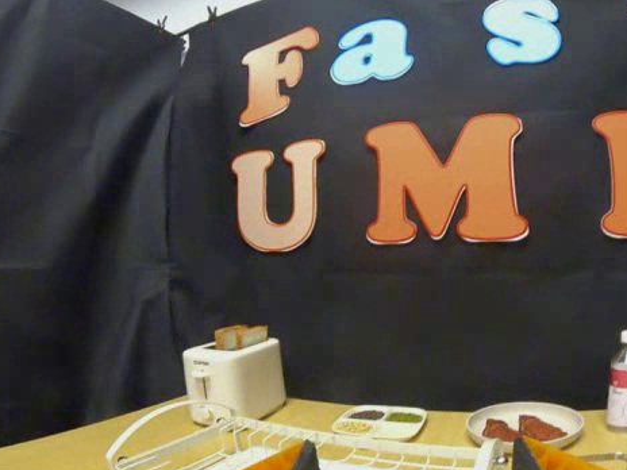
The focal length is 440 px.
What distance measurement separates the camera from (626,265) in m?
0.676

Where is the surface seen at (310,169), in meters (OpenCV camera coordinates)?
(-0.012, -0.177, 1.039)

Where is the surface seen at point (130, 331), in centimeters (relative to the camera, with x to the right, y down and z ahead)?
(-49.5, 27.5, 107.7)

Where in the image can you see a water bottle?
(626, 380)

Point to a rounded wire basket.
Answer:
(162, 450)

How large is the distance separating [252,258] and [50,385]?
2.110ft

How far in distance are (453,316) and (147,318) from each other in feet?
2.575

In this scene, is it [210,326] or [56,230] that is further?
[210,326]

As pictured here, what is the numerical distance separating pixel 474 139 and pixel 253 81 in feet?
2.158

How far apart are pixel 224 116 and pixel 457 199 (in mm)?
714

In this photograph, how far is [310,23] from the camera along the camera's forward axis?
111.6 cm

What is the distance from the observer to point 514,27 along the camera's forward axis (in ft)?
2.743

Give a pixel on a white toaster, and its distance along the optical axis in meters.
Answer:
(234, 376), 0.696 meters

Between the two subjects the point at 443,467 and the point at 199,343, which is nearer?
the point at 443,467

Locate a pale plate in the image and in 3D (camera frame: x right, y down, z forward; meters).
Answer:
[523,423], at (0.325, 0.350, 0.591)

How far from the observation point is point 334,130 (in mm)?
1025

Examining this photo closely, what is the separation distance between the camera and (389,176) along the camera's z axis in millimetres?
938

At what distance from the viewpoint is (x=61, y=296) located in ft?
3.154

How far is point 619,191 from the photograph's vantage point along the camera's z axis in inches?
27.42

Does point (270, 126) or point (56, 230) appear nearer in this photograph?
point (56, 230)

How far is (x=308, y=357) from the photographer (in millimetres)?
988
